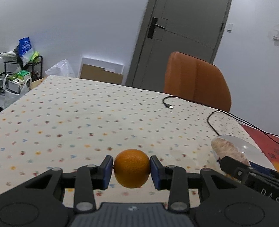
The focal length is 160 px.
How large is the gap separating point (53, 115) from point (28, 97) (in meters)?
0.107

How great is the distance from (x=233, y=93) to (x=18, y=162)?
5.095 ft

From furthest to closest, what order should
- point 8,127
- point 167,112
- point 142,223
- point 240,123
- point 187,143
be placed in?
point 240,123, point 167,112, point 187,143, point 8,127, point 142,223

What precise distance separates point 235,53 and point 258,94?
0.543 metres

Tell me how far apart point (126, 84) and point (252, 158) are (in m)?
1.581

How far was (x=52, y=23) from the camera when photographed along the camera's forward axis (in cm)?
136.7

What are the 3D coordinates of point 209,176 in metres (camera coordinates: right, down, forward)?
(0.044, 0.038, 0.087)

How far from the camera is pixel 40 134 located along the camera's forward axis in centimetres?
23.9

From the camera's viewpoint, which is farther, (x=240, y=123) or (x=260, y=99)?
(x=260, y=99)

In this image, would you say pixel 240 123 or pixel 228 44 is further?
pixel 228 44

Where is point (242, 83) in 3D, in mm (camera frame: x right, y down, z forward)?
(902, -274, 1184)

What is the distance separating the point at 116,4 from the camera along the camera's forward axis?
136.0cm

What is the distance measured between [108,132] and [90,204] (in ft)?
0.804

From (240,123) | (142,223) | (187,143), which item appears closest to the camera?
(142,223)

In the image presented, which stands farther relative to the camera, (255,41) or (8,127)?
(255,41)

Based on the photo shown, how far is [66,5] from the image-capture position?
1296 mm

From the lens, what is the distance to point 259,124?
3.081 ft

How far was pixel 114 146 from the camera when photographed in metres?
0.273

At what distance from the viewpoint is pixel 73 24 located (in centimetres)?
141.6

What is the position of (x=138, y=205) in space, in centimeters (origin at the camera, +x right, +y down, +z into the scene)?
(0.0, 3.8, 5.9)

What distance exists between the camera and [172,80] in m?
0.612

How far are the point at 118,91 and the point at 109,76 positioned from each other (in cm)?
124.9

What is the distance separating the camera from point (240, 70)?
123.1 centimetres
